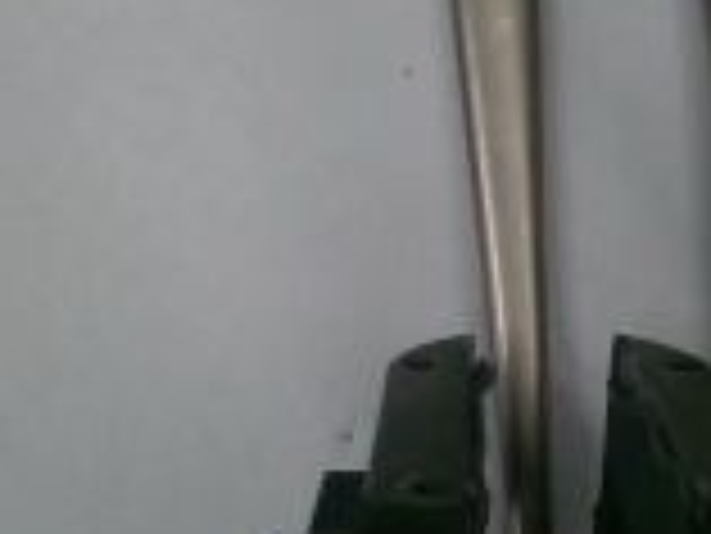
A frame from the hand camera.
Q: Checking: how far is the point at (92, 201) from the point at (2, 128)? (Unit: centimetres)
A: 1.5
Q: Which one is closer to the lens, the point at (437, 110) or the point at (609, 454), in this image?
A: point at (609, 454)
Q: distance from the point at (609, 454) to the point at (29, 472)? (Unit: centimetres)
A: 7.2
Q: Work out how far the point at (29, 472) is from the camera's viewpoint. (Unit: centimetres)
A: 12.4
